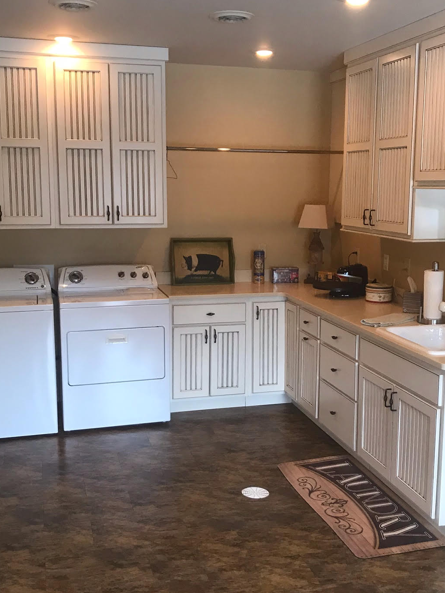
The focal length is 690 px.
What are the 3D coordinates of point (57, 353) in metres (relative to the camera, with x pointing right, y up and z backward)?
(-1.11, -0.38, -4.68)

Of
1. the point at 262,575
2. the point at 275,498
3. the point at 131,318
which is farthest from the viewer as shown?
the point at 131,318

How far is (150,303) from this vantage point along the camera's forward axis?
4.37m

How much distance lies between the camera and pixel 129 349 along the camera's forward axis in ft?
14.4

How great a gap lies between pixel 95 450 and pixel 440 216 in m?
2.41

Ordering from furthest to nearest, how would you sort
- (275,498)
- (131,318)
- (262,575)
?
(131,318) > (275,498) > (262,575)

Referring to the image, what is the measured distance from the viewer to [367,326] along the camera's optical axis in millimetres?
3614

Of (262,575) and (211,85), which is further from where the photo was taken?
(211,85)

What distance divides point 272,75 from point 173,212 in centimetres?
127

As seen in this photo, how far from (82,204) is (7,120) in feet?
2.21

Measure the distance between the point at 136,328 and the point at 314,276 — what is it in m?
1.57

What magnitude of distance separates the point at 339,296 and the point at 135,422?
1576 mm

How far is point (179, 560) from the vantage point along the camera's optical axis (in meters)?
2.91

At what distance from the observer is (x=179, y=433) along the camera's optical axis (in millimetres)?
4413

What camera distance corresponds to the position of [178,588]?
2.70 metres

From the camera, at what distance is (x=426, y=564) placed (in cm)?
285

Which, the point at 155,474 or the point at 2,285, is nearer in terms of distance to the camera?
the point at 155,474

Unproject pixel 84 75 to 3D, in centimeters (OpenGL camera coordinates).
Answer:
(-86, 138, -435)

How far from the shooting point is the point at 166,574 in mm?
2794

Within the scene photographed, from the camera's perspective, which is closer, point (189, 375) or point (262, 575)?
point (262, 575)

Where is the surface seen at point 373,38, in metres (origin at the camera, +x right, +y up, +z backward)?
(0.86, 1.47, -3.87)

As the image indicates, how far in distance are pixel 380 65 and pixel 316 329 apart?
160 cm

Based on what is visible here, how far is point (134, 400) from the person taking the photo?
14.7 ft
